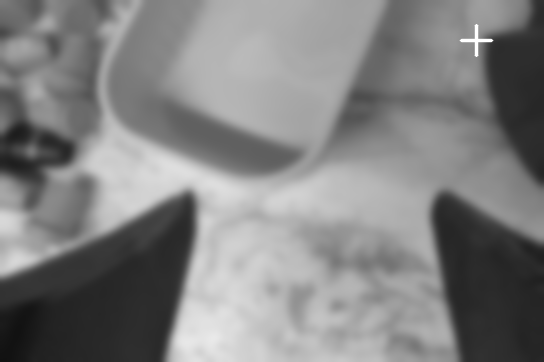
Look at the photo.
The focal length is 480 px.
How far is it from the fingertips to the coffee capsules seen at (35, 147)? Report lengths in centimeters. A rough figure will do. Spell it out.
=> twenty-nine centimetres
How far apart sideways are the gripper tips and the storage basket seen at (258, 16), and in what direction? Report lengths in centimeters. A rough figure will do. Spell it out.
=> four centimetres to the left
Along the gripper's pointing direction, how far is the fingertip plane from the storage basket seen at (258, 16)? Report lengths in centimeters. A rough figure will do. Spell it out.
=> twenty-five centimetres
